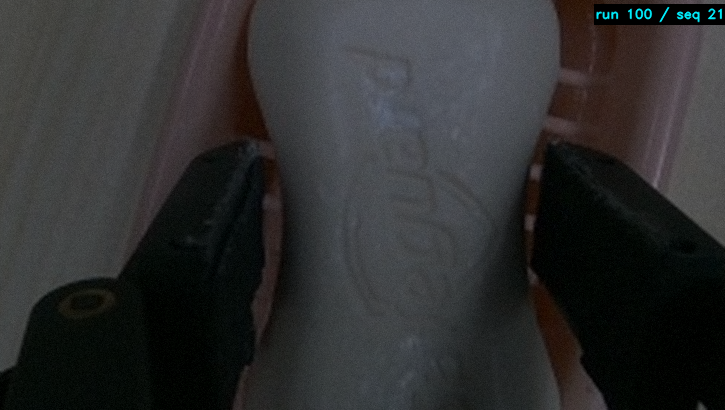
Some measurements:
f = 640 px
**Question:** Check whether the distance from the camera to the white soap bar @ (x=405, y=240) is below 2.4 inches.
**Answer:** No.

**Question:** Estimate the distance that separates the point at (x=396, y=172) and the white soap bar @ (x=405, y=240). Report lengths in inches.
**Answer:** 0.3

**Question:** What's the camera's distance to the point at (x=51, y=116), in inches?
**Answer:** 5.4

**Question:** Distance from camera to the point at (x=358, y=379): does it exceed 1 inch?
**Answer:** Yes.

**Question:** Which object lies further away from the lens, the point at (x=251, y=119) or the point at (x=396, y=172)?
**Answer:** point at (x=251, y=119)

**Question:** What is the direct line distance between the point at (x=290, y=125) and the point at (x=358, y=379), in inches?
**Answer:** 1.3

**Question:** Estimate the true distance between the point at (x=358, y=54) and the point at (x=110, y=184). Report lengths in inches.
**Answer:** 3.2

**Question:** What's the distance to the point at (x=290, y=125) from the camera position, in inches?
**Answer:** 3.3

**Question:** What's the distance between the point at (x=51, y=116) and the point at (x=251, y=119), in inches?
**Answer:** 2.5

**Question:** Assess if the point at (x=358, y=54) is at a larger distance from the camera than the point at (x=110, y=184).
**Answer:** No.

